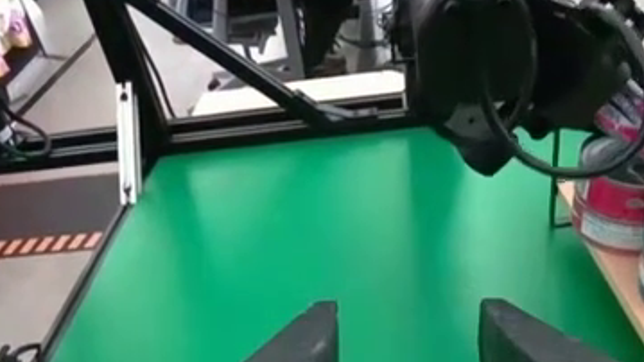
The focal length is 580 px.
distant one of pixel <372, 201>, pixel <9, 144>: pixel <9, 144>
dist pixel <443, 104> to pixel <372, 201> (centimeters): 35.7
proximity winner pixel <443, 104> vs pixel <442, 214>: pixel <443, 104>
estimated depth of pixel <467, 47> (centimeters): 29.1
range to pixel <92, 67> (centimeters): 422.9
